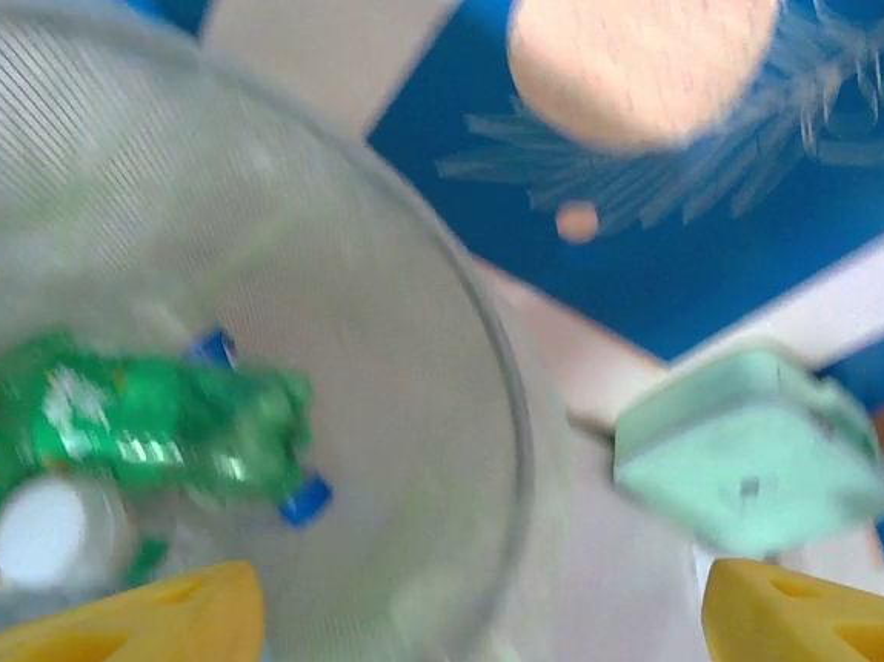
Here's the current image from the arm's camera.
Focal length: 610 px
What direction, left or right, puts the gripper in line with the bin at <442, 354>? Easy: left.
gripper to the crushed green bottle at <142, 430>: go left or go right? For the crushed green bottle at <142, 430>, it's left.
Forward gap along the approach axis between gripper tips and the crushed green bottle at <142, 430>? Looks like 13.9 cm.
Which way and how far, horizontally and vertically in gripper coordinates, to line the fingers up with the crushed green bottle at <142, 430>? It's 13.7 cm left and 5.7 cm down.
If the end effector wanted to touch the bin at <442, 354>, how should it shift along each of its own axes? The gripper should go 1.8 cm left, 4.8 cm down and 19.6 cm forward.
